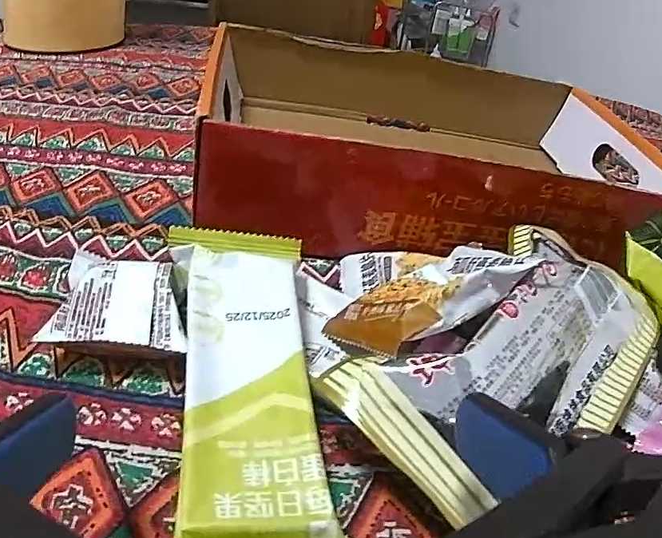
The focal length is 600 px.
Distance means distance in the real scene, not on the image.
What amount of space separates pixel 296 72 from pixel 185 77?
0.12 metres

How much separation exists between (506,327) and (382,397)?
5.3 cm

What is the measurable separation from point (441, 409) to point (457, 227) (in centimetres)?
14.5

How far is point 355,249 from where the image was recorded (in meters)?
0.32

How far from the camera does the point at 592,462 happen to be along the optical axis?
8.7cm

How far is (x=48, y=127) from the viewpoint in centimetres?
39.5

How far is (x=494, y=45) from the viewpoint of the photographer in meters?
2.06

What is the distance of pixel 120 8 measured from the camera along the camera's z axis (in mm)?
583

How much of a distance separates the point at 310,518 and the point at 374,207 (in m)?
0.17

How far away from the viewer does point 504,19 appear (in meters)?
1.98

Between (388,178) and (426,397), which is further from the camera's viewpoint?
(388,178)

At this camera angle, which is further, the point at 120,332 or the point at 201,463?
the point at 120,332

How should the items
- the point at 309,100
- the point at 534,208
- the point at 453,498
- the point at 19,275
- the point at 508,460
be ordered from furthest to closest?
the point at 309,100 → the point at 534,208 → the point at 19,275 → the point at 453,498 → the point at 508,460

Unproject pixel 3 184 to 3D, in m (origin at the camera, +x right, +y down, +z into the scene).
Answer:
(-0.197, -0.051, 0.320)

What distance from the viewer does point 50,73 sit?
0.49 m

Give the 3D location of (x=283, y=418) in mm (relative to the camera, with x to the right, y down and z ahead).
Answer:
(-15, 49, 189)

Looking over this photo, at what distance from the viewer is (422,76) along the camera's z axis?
490mm

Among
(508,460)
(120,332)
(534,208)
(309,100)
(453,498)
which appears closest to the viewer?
(508,460)

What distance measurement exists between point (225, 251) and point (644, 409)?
7.79 inches

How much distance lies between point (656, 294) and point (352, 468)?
172mm

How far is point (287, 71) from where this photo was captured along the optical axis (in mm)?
475

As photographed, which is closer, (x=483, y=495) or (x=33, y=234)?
(x=483, y=495)

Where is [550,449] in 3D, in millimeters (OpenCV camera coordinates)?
(41, 33, 102)
